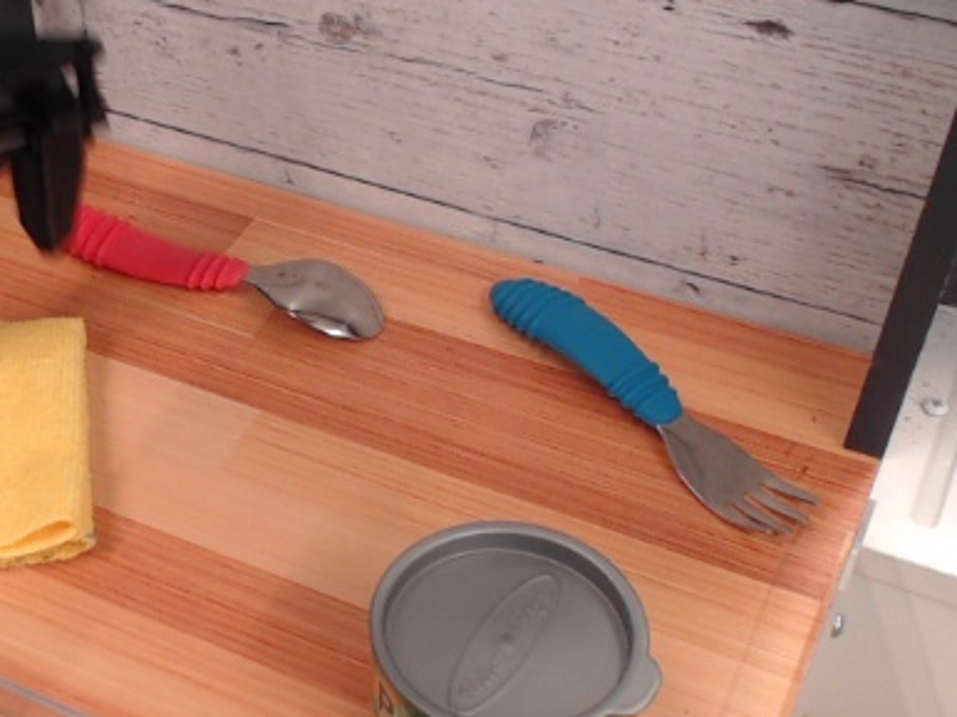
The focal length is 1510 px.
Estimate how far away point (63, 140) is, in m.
0.480
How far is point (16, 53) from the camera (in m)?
0.469
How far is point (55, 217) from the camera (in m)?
0.499
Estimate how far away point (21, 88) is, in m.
0.488
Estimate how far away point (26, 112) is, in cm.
47.8
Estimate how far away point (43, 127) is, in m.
0.473
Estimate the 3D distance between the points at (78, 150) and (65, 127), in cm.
1.0
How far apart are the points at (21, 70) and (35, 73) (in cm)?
0.6
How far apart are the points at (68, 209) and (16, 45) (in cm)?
5.6
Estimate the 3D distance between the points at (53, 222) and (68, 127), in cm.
3.5
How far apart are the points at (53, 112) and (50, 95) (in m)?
0.008
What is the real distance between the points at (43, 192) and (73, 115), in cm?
3.1
